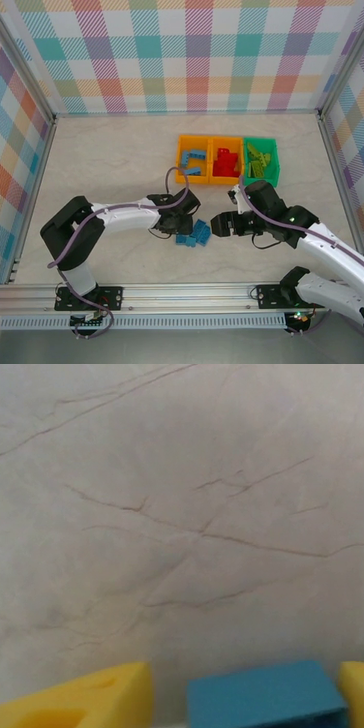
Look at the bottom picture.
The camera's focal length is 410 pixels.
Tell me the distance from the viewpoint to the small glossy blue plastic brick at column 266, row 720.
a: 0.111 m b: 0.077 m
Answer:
b
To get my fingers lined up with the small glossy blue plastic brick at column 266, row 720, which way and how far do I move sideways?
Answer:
right: 0.004 m
